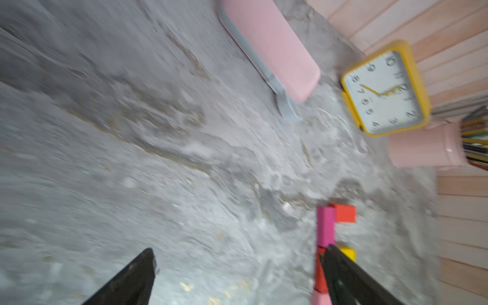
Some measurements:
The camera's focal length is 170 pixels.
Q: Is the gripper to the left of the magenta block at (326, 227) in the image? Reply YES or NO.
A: YES.
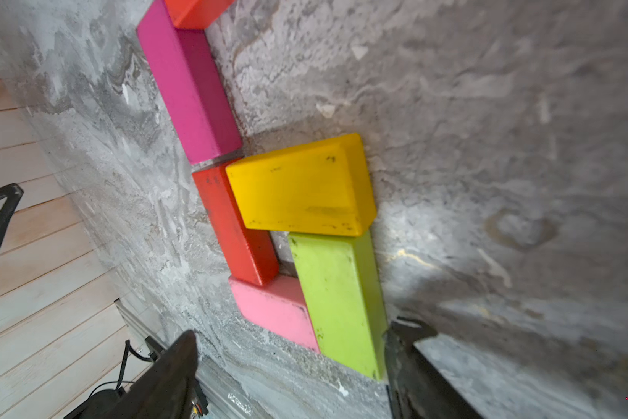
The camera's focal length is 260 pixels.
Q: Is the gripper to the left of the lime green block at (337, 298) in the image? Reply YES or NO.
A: YES.
